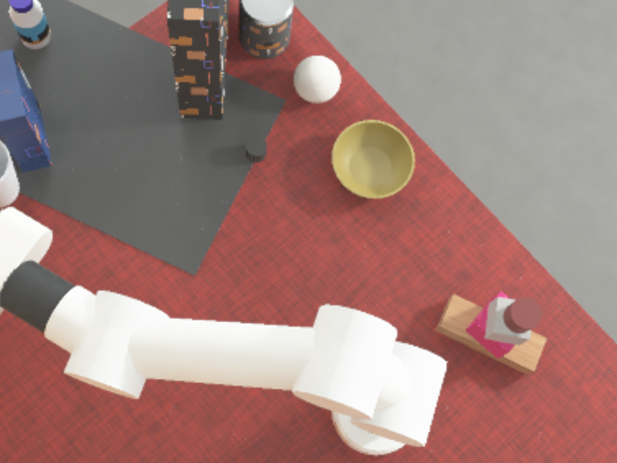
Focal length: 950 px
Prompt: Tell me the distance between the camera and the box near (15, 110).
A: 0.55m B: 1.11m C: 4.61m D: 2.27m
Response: B: 1.11m

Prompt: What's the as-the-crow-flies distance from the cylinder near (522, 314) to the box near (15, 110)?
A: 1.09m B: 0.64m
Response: B: 0.64m

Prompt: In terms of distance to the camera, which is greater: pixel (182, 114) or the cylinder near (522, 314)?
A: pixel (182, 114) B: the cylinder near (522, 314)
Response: A: pixel (182, 114)

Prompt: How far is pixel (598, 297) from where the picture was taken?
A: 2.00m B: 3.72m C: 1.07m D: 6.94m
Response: A: 2.00m

